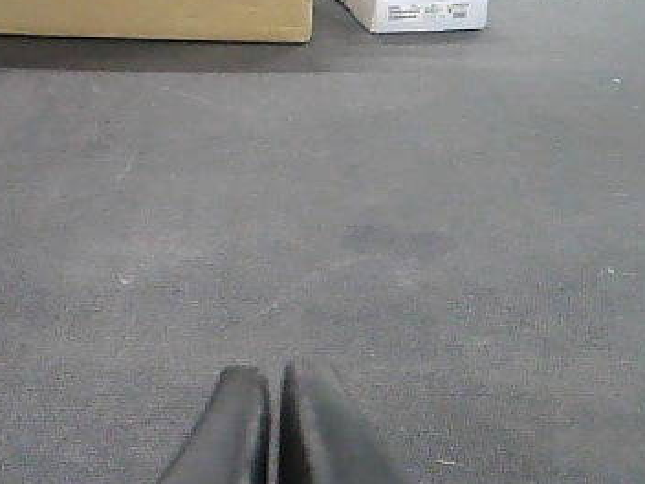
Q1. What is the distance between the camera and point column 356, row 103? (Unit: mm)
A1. 824

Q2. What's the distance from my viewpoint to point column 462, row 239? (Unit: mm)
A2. 575

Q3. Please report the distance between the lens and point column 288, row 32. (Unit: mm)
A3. 1005

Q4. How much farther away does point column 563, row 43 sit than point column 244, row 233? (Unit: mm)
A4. 471

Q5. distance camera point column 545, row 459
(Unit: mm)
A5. 388

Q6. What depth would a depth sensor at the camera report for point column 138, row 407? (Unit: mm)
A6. 408

